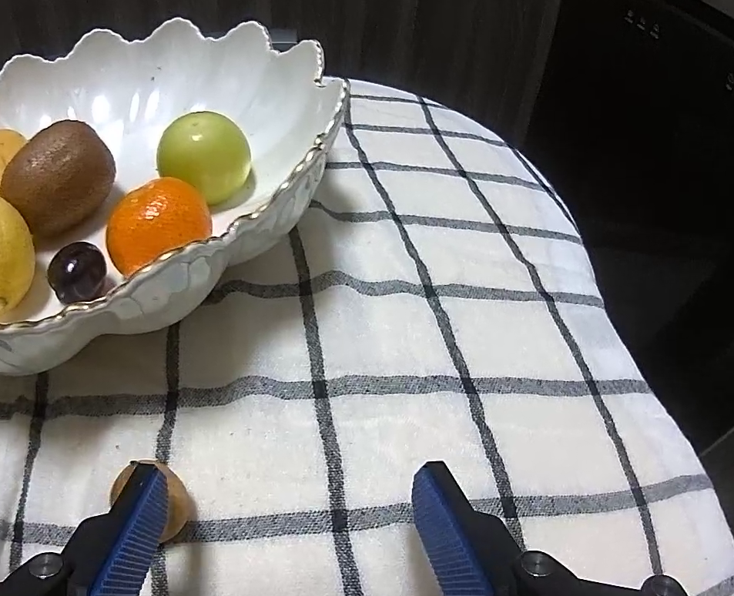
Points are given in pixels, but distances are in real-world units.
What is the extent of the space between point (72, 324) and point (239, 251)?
61 mm

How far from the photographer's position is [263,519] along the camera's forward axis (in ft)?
0.464

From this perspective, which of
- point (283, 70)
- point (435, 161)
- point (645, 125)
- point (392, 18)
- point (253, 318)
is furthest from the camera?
point (392, 18)

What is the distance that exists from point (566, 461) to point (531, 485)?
0.020 m

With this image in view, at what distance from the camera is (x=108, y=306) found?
0.395ft

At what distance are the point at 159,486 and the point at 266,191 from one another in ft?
0.540

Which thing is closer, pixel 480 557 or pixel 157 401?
pixel 480 557

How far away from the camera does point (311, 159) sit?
154 millimetres

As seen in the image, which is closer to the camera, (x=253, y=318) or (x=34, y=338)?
(x=34, y=338)

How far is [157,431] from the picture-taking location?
157mm

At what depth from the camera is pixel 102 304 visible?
11.9 cm

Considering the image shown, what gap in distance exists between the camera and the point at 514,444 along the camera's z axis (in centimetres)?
17.2

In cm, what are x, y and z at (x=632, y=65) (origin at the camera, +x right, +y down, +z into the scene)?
(34.9, -30.0, 48.6)

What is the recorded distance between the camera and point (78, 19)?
1.794 ft

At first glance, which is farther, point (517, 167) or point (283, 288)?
point (517, 167)

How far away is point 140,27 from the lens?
0.588 meters

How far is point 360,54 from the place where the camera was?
2.278 feet

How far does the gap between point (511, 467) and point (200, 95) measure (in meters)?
0.286

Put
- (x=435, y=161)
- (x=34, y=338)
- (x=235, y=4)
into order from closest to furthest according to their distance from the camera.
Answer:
(x=34, y=338)
(x=435, y=161)
(x=235, y=4)

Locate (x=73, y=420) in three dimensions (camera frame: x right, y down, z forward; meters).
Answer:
(-0.112, 0.046, 0.153)

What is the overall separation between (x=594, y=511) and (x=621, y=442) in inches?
1.46

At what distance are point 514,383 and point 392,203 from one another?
0.124 meters

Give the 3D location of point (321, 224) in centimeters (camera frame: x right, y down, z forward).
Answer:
(-2.3, -3.8, 24.4)
